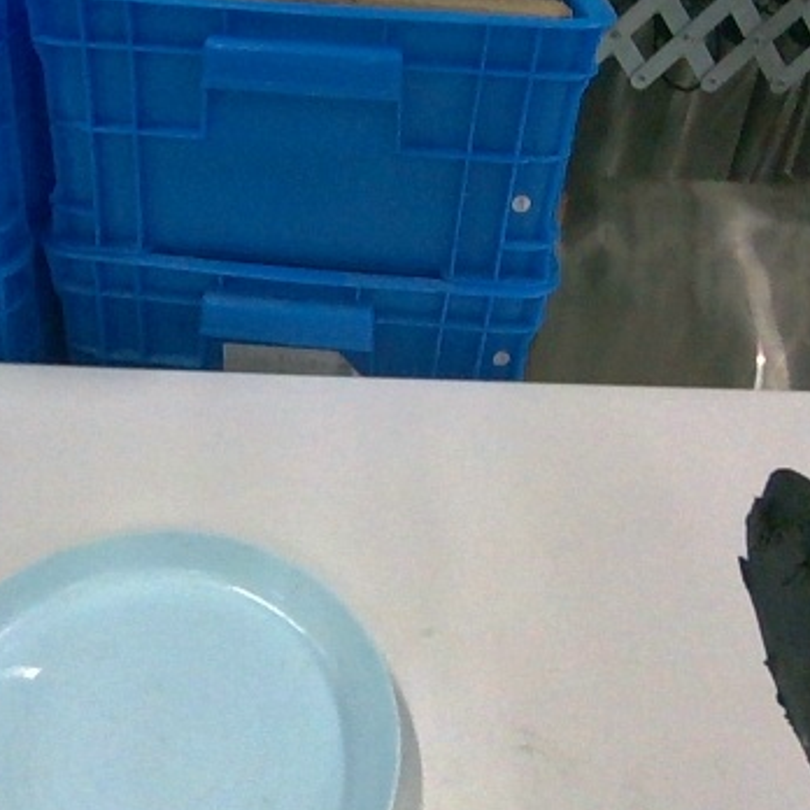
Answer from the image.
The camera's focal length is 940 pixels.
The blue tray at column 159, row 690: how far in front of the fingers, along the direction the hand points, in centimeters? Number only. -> 15.7
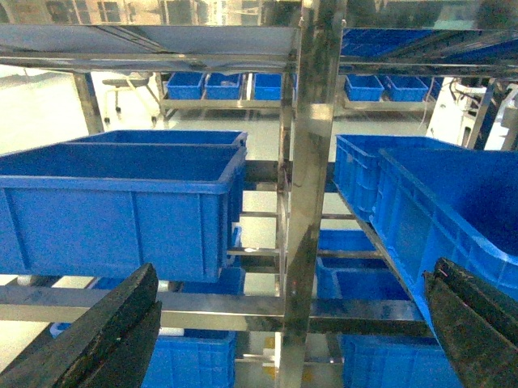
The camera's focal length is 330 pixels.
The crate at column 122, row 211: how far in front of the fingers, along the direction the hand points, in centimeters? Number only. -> 34.0
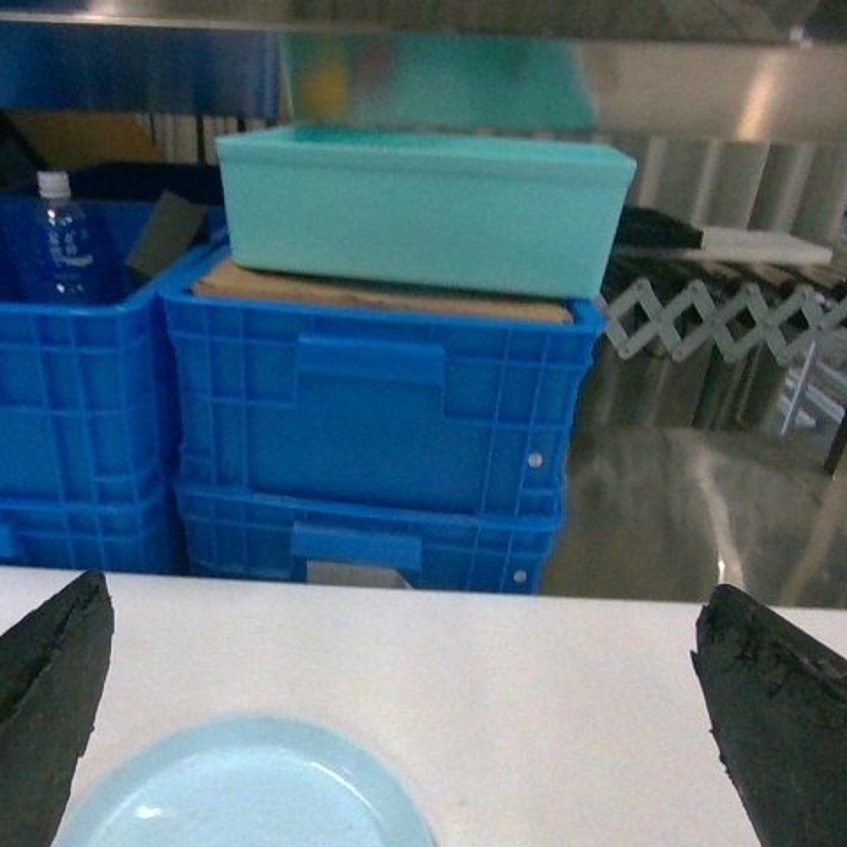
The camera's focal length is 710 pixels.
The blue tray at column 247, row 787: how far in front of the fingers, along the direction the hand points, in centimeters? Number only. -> 15.9
